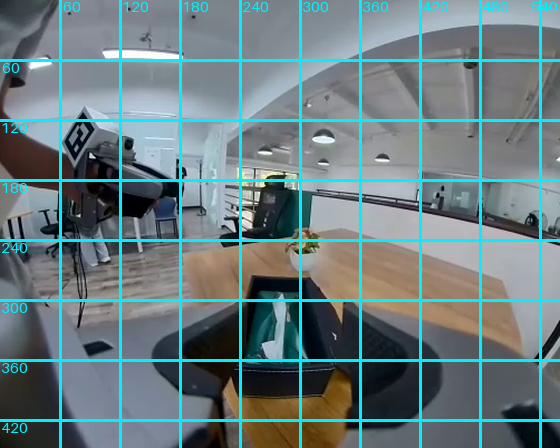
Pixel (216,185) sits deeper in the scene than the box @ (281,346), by 3.5 m.
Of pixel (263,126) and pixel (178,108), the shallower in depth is pixel (178,108).
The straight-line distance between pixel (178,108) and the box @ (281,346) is 4.0 m.
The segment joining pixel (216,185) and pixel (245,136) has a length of 2.8 m.
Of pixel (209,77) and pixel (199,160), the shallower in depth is pixel (209,77).
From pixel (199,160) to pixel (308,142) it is 3.9 m.
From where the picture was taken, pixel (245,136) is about 5.5 m away.
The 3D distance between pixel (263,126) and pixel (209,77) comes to 3.0 m.
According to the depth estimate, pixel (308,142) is 5.8 m from the camera.
